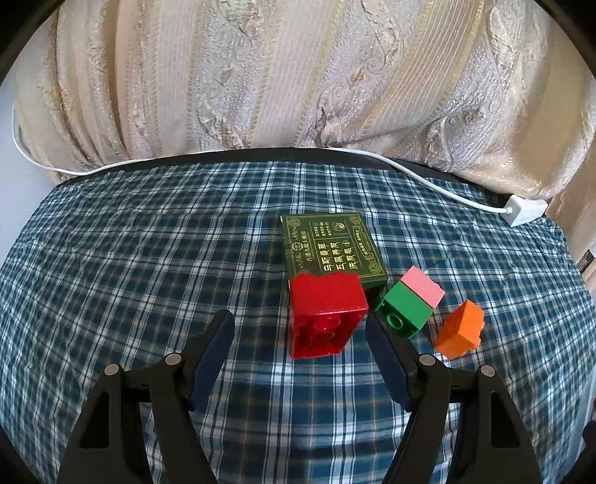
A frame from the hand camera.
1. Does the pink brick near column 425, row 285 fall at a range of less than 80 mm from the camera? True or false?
False
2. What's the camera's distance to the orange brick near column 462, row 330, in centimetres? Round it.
Approx. 12 cm
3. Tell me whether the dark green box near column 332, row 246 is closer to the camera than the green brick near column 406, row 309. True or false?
False
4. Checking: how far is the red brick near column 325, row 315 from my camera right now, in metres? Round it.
Approx. 0.09 m
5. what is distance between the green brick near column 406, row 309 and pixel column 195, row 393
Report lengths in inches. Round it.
Approx. 5 in
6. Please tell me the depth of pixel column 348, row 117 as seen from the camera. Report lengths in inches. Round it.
Approx. 11 in
